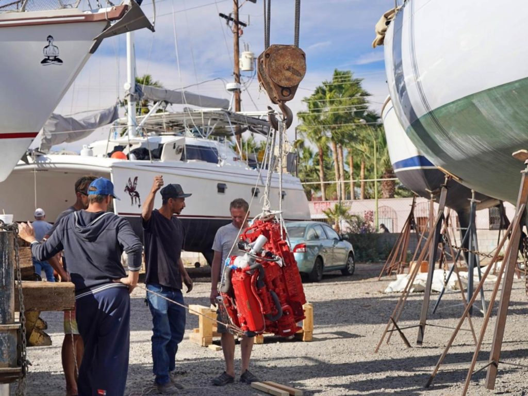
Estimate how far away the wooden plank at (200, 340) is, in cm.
916.4
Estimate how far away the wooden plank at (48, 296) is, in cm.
468.4
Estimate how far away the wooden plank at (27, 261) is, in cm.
527.7
